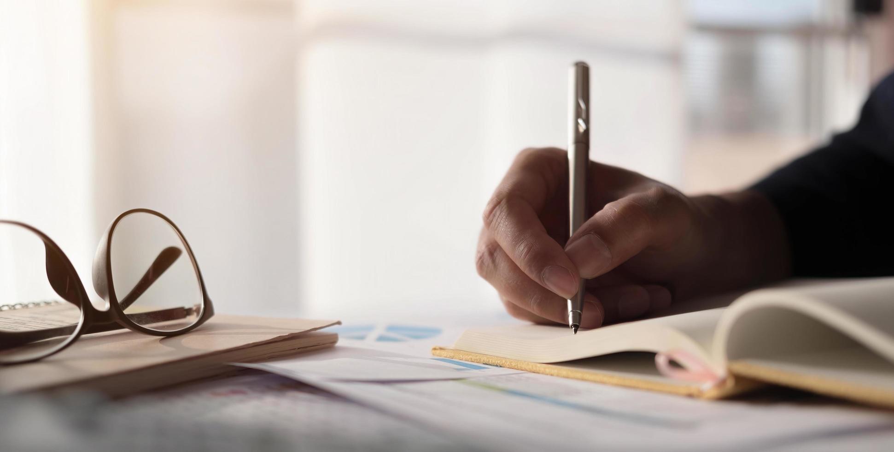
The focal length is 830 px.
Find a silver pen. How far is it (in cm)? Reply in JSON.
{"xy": [578, 168], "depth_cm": 43.1}
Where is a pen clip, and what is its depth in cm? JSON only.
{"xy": [579, 103], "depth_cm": 42.9}
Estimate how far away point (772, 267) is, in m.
0.538
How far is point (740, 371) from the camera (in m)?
0.280
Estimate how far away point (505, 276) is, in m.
0.420
